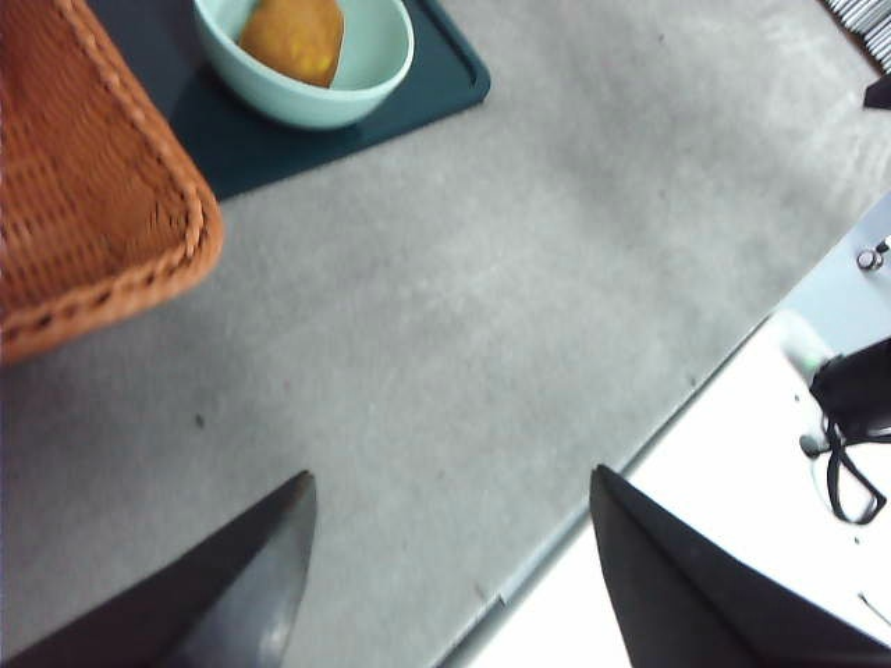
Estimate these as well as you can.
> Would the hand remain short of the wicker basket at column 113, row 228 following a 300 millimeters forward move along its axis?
no
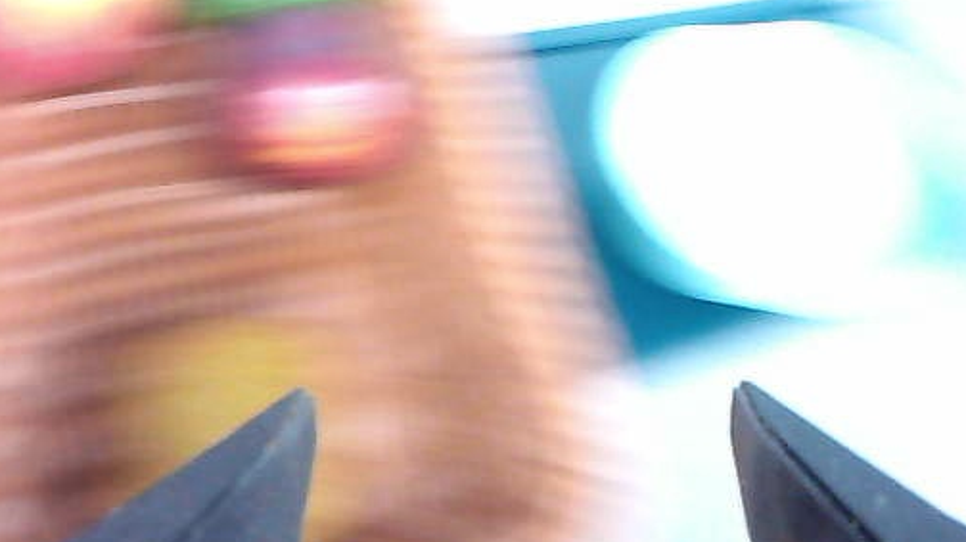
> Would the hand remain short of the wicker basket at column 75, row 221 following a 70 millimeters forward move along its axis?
yes
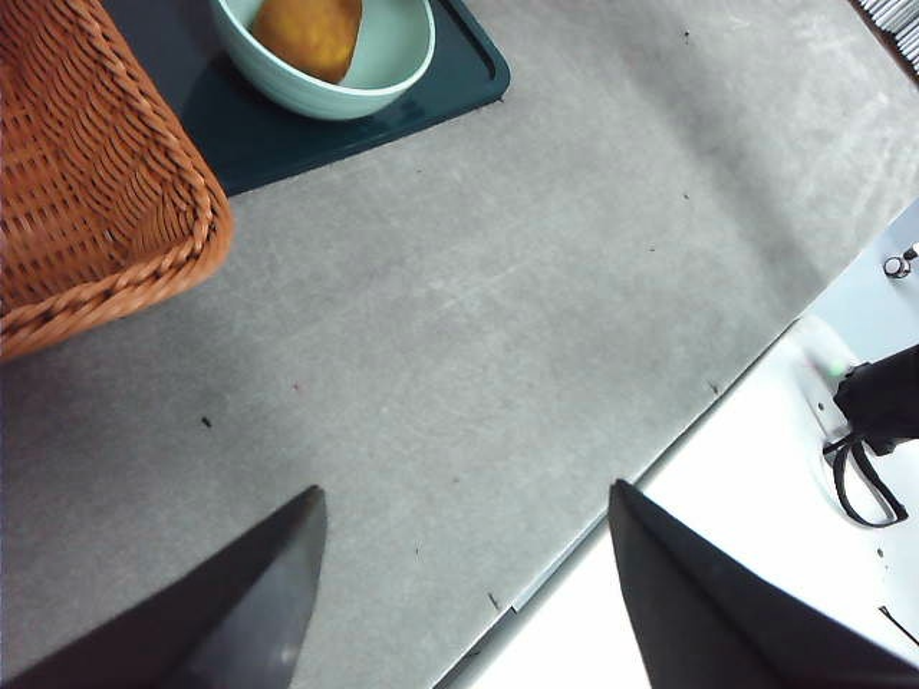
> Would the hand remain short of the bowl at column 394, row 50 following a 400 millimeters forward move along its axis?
no
